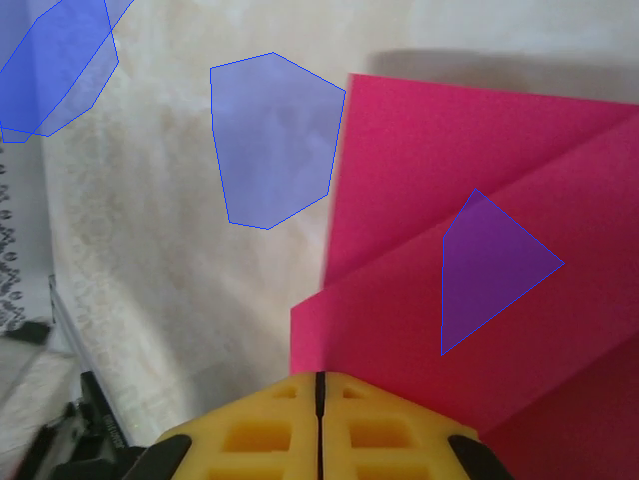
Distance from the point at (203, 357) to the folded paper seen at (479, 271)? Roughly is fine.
16 centimetres
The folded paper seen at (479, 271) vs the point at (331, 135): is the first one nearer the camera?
yes
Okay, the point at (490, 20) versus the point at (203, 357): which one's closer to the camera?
the point at (490, 20)
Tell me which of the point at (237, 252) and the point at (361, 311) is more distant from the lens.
the point at (237, 252)
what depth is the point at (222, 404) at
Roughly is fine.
18 centimetres
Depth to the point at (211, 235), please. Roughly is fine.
17 centimetres
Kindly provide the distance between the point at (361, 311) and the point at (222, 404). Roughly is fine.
13 centimetres
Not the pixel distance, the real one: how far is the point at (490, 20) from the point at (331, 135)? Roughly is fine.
5 centimetres
